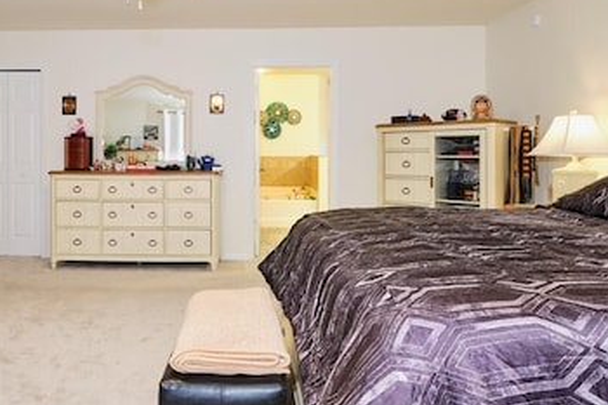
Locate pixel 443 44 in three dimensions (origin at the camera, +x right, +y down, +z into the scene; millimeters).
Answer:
(1374, -1612, 5129)

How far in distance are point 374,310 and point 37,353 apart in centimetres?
215

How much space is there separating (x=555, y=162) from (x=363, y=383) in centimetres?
364

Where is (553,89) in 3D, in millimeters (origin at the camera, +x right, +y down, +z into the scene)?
(1886, -897, 4093)

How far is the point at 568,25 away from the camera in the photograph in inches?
151

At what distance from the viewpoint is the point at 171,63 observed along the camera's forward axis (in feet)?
16.0

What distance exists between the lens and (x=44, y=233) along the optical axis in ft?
16.0

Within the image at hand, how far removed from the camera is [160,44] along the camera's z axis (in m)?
4.84

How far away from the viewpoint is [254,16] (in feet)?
14.5

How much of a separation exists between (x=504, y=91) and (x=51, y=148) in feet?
14.7

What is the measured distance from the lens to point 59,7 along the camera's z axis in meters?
3.91

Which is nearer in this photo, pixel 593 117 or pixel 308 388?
pixel 308 388

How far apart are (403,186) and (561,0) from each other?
189 cm

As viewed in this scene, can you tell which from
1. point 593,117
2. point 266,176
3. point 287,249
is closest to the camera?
point 287,249

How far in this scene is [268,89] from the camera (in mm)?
7570

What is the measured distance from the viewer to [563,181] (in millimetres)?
3469

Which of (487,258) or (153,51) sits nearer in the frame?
(487,258)

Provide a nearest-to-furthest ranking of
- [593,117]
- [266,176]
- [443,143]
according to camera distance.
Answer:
[593,117], [443,143], [266,176]

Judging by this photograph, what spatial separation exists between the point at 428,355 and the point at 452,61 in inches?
181

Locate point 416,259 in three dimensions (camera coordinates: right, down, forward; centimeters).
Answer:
(32, 16, 155)

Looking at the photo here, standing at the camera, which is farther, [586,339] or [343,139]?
[343,139]

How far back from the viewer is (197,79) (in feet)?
16.1

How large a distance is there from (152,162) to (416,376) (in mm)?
4358
